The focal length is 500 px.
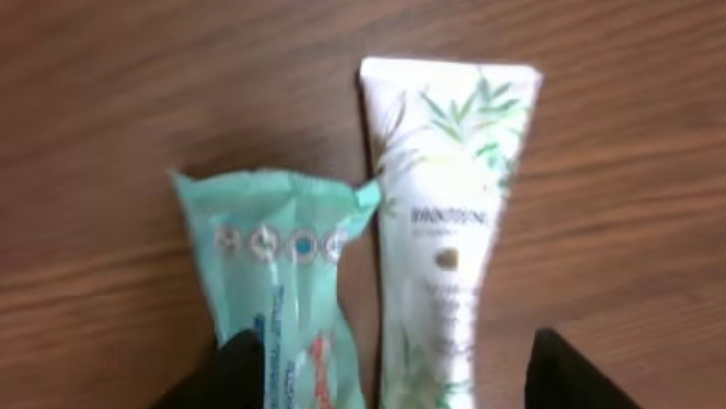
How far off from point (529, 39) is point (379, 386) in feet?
0.60

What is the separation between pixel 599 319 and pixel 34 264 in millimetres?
263

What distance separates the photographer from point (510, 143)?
0.21 meters

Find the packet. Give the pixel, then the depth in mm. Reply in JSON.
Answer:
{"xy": [284, 285], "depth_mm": 197}

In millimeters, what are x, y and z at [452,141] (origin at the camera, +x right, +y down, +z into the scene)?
(37, -26, 203)

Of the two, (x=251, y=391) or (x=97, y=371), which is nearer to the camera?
(x=251, y=391)

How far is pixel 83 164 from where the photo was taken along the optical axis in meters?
0.22

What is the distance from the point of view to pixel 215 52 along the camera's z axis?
0.22 m

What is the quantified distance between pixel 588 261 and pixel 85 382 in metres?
0.24

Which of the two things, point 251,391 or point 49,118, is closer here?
point 251,391

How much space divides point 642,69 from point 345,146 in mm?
157

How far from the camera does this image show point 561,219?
0.24 meters

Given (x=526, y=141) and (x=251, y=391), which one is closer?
(x=251, y=391)

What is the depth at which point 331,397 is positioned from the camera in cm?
20.7

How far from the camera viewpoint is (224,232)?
0.20 m

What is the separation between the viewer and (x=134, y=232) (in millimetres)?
221

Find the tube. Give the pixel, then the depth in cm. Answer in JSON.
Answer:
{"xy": [443, 235], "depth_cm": 20.1}

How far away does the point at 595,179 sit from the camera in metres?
0.24

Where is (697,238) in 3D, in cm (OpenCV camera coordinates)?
(17.7, 1.8, 25.3)
